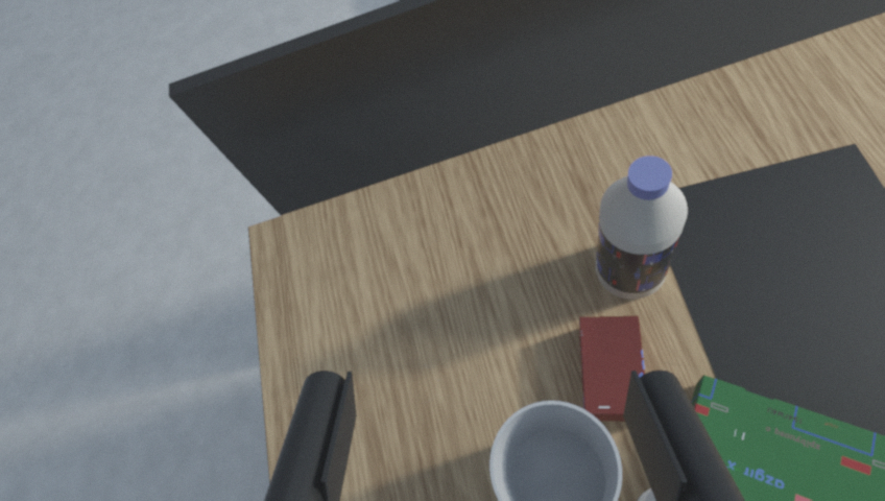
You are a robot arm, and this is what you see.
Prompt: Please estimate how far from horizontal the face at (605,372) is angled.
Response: 0 degrees.

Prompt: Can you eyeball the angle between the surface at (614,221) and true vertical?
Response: 31 degrees.

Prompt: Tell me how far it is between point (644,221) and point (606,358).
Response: 0.130m.

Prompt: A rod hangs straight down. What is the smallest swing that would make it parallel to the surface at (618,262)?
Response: 0 degrees.

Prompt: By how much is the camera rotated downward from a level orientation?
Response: 61 degrees.

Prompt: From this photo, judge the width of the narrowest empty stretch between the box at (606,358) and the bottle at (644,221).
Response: 0.028m.

